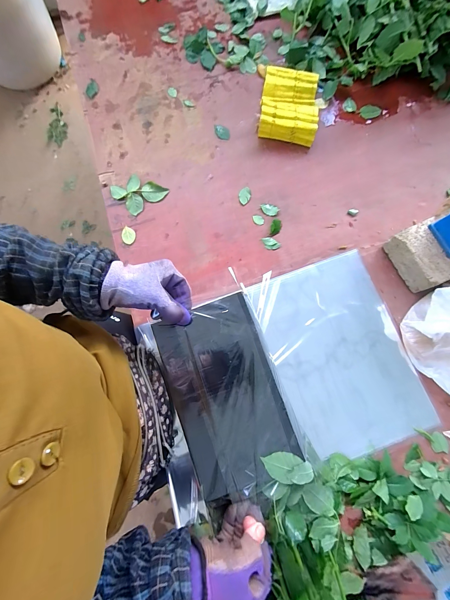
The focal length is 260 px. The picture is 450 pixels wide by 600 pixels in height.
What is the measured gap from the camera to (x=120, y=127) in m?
0.537

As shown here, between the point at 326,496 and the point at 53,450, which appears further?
the point at 326,496

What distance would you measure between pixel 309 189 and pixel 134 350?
0.446 meters

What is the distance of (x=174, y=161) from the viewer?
52.2 cm

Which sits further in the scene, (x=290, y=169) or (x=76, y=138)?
(x=76, y=138)

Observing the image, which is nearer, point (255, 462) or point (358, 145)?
point (255, 462)

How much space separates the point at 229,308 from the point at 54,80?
1880 millimetres

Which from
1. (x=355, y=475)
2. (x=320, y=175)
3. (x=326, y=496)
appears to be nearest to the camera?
(x=326, y=496)

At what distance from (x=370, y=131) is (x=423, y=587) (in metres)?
0.768

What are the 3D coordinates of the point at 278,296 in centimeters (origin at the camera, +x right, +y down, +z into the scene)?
(9.9, -0.7, 47.2)

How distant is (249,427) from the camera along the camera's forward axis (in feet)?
1.021

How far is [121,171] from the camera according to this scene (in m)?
0.519

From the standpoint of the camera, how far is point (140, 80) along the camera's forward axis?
22.23 inches

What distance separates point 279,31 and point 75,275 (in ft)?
2.408

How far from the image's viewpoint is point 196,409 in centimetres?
32.1

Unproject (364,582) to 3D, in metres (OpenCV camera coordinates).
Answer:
(0.194, 0.391, 0.356)

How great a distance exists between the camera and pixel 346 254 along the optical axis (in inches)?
19.10

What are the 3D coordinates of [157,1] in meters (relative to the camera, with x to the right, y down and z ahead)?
(-0.161, -0.708, 0.610)

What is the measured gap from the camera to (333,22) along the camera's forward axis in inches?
22.72

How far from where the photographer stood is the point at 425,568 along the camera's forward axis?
99.2 centimetres

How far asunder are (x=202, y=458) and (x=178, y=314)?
0.175 meters

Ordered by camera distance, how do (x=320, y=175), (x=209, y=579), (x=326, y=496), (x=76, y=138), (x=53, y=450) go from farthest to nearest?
(x=76, y=138), (x=320, y=175), (x=326, y=496), (x=209, y=579), (x=53, y=450)

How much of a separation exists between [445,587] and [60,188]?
2399mm
